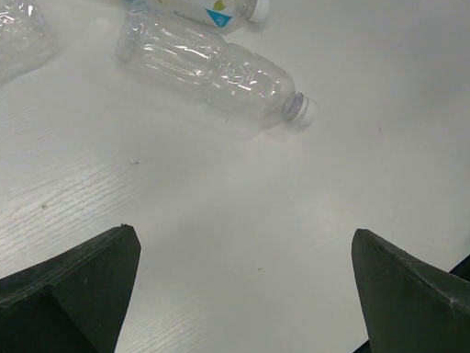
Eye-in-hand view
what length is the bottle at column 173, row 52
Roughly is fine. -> The longest visible dimension of the bottle at column 173, row 52 is 9 inches.
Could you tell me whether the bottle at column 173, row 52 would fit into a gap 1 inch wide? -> no
